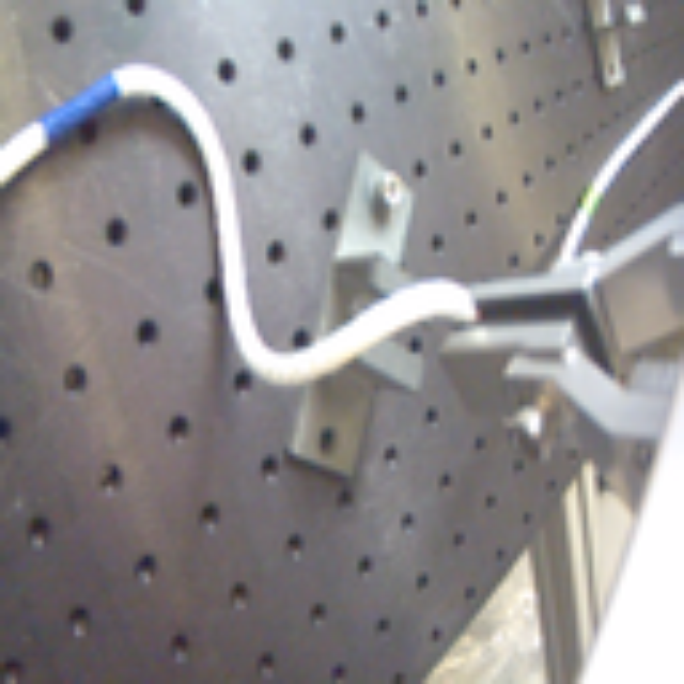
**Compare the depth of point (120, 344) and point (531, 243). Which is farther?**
Point (531, 243)

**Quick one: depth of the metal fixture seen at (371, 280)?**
184 mm

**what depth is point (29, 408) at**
144 mm

